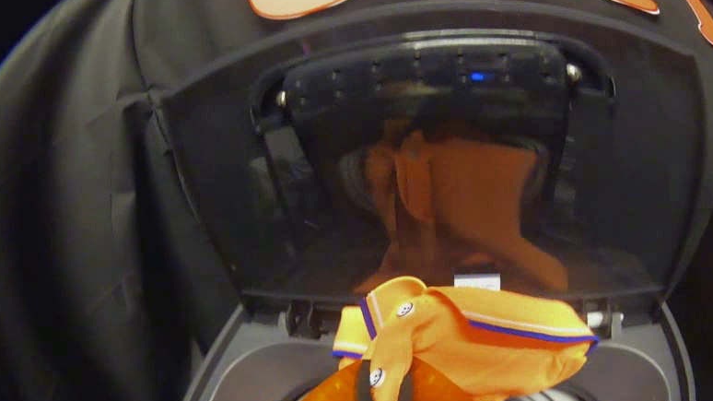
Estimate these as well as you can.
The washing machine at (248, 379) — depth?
192 mm
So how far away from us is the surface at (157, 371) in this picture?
517 mm
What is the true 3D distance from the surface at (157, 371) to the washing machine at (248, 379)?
617 mm
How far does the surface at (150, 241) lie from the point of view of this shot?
566 mm
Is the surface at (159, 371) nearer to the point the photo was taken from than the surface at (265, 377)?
No
